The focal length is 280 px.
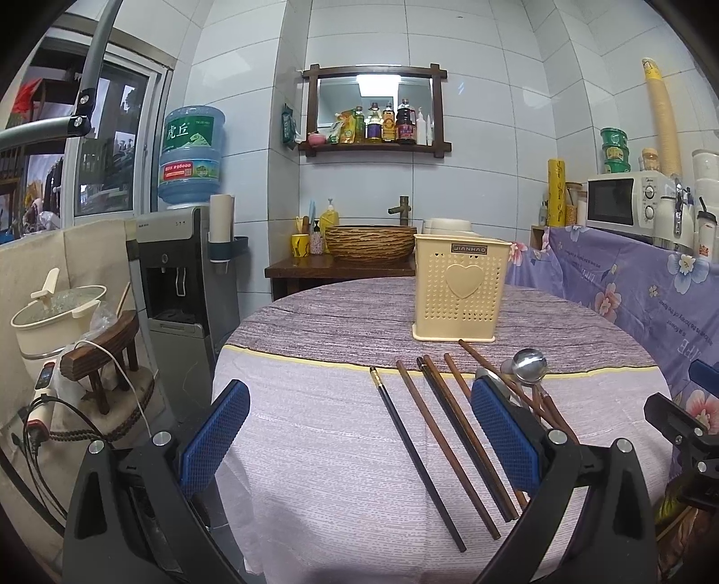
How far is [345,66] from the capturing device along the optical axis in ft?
3.683

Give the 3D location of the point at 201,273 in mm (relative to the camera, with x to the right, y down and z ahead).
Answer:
(-544, -95, 835)

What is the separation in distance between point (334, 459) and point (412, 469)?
63 mm

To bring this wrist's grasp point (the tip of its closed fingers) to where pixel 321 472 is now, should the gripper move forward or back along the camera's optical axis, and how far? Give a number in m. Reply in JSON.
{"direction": "forward", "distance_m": 0.052}

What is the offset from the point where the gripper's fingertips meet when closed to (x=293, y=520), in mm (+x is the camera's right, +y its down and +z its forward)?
(-44, 112, 7)

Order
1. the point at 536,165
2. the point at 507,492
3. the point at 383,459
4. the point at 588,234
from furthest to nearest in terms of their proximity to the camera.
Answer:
the point at 536,165 → the point at 588,234 → the point at 383,459 → the point at 507,492

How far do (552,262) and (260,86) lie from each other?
144.8 cm

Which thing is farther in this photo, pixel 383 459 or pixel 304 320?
pixel 304 320

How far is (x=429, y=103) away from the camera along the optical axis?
45.89 inches

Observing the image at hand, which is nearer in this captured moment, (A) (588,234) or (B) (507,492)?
(B) (507,492)

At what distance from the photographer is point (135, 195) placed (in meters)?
0.775

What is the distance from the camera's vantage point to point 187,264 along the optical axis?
80.6cm

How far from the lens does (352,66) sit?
108.1 centimetres

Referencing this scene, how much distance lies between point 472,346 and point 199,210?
0.883 meters

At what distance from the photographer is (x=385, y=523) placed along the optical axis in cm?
13.8

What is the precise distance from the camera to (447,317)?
396 millimetres

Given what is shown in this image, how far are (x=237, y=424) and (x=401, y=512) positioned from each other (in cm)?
13.4

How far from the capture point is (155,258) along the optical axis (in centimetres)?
79.9

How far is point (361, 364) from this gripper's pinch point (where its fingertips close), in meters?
0.219

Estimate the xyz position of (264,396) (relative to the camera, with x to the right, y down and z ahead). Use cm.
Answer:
(-10.2, 10.2, 27.2)

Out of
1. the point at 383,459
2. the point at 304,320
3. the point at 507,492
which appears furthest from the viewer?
the point at 304,320

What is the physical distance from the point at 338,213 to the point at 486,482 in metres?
1.371

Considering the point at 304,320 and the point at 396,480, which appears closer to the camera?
the point at 396,480

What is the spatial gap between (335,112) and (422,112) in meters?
0.463

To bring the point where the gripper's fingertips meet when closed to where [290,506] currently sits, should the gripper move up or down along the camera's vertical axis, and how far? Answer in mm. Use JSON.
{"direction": "down", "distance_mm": 108}

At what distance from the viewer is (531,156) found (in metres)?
1.175

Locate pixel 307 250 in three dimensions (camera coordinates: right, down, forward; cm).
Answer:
(-25.2, -24.5, 129.4)
